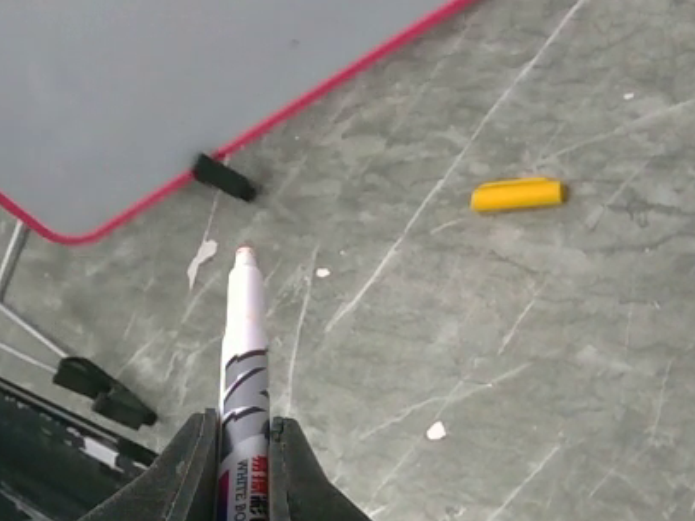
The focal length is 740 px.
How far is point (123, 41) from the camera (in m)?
0.35
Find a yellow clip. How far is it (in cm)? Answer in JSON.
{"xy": [518, 193], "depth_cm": 35.3}
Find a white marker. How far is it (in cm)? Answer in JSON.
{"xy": [241, 496], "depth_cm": 11.7}
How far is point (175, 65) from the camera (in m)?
0.36
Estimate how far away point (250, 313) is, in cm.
16.1
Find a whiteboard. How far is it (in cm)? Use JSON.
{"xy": [75, 55], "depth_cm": 34.7}
